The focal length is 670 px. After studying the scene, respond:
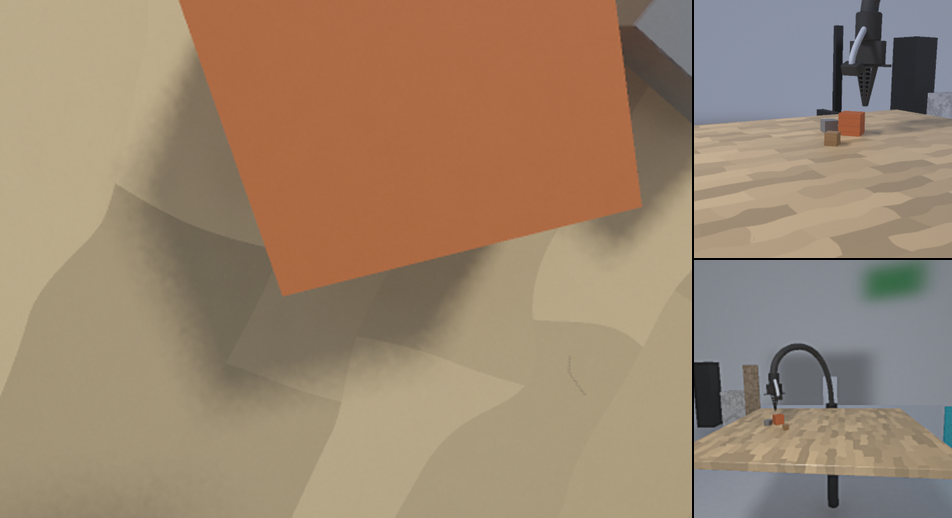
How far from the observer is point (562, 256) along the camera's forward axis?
0.136 m

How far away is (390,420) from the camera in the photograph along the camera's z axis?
0.151 metres

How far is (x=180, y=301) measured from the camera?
14.4 cm

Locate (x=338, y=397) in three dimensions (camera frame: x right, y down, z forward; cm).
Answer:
(-0.2, 3.1, 15.0)

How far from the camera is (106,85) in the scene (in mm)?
131

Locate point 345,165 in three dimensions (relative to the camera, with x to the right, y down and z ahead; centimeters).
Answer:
(0.0, -1.2, 8.4)

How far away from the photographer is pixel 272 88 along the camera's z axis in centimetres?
8.1

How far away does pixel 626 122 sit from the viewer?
0.080m

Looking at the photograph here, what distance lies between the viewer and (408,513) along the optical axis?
159mm

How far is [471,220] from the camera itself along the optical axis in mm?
85

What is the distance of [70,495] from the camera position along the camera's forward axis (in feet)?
0.534
